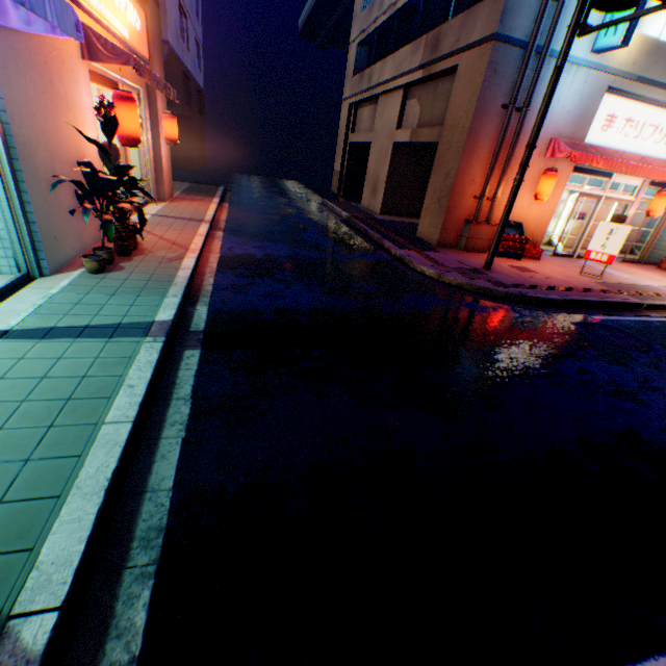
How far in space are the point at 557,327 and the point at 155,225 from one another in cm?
1007

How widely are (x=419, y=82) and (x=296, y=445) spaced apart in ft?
51.2

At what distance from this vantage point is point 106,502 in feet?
7.49

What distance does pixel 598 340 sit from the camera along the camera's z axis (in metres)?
6.61

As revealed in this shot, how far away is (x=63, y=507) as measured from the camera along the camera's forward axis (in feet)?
7.14

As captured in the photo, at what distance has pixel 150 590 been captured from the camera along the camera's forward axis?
201 cm

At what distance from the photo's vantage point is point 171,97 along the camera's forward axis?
31.8ft

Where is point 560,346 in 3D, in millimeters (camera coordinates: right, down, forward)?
(4180, 239, 6121)

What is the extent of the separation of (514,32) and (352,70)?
1469 centimetres

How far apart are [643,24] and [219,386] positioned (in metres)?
17.0

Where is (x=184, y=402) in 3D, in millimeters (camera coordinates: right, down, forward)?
(-1546, 721, 3471)

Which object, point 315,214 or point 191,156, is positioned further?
point 191,156

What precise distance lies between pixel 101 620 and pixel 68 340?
3013 millimetres

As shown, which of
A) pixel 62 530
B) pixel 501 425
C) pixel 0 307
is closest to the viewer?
pixel 62 530

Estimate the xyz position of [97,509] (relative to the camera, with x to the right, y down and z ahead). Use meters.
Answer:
(-1.55, 1.16, 2.19)

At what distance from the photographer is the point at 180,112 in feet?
60.3

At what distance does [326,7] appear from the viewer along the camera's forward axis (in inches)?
2381

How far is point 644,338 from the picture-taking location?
7074mm

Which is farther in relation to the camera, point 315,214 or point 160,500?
point 315,214

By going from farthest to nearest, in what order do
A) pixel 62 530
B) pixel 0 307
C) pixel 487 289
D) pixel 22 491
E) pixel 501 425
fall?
1. pixel 487 289
2. pixel 0 307
3. pixel 501 425
4. pixel 22 491
5. pixel 62 530

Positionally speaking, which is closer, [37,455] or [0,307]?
[37,455]

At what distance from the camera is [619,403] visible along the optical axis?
15.3 feet

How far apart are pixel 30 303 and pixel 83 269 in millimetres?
1454
